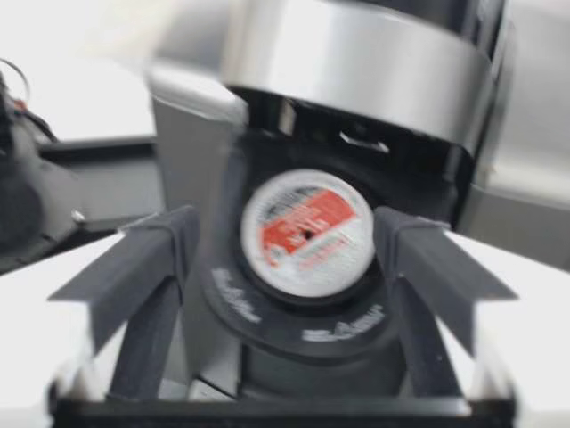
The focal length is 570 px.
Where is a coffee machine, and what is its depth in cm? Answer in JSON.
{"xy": [307, 115], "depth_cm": 23.6}
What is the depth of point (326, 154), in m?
0.230
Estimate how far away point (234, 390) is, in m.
0.425
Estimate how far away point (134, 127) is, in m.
0.760
